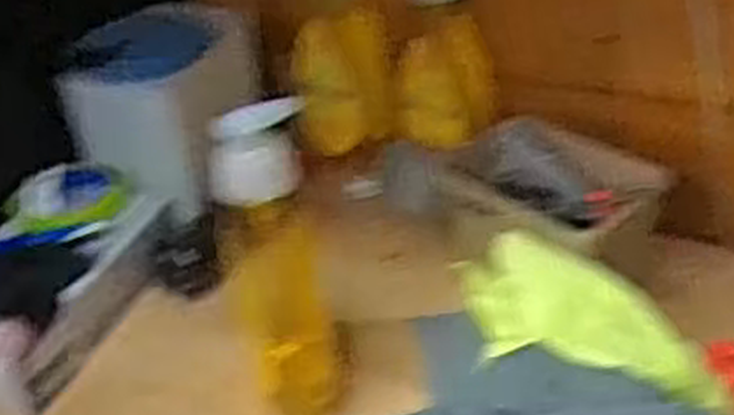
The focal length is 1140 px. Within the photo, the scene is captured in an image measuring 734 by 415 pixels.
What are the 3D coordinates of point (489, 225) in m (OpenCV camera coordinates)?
(0.092, 0.014, 0.865)

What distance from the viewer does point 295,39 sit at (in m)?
1.041

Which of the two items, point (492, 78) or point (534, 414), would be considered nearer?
point (534, 414)

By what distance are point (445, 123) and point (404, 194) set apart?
7.3cm

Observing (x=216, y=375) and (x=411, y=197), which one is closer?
(x=216, y=375)

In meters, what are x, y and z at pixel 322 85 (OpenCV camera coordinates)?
(-0.041, -0.112, 1.046)

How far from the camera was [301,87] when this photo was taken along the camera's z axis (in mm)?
1057

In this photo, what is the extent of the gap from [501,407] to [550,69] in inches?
12.83

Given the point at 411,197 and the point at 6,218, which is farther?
the point at 411,197

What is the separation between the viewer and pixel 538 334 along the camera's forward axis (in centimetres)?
78.9

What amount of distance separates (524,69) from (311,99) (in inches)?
8.02

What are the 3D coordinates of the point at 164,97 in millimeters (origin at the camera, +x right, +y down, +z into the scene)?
(-172, -93, 967)

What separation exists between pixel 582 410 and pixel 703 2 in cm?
34.2

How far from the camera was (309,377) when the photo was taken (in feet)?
2.642

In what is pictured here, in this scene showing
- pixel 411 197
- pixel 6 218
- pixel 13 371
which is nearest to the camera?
pixel 13 371

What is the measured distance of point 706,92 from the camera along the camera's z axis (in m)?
0.903

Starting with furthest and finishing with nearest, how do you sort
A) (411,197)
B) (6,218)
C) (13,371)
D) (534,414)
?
(411,197) > (6,218) > (13,371) > (534,414)

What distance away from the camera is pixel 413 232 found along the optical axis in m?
1.003

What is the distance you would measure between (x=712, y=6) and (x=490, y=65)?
0.202 meters

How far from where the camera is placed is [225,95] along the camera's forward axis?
99.8 centimetres

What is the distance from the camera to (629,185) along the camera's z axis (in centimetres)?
86.0

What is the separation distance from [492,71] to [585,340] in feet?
1.020

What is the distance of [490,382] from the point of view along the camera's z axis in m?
0.792
